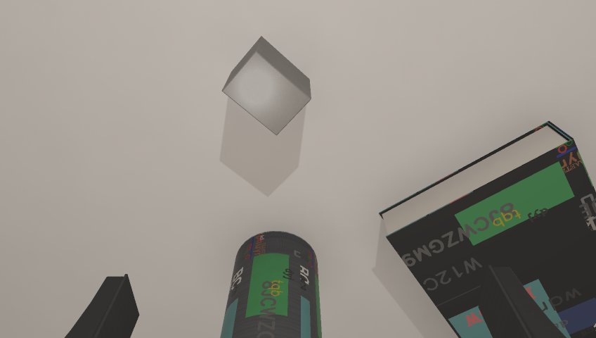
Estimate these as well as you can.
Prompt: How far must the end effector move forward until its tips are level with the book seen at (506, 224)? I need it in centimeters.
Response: ~14.4 centimeters.

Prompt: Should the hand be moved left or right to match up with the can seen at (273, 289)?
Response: Left.

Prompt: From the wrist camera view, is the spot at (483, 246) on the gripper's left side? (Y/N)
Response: N.

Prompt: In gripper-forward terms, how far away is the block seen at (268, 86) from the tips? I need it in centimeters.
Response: ~13.6 centimeters.

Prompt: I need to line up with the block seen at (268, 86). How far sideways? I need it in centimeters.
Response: Left by 1.9 centimeters.

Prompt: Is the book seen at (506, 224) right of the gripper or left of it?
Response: Right.

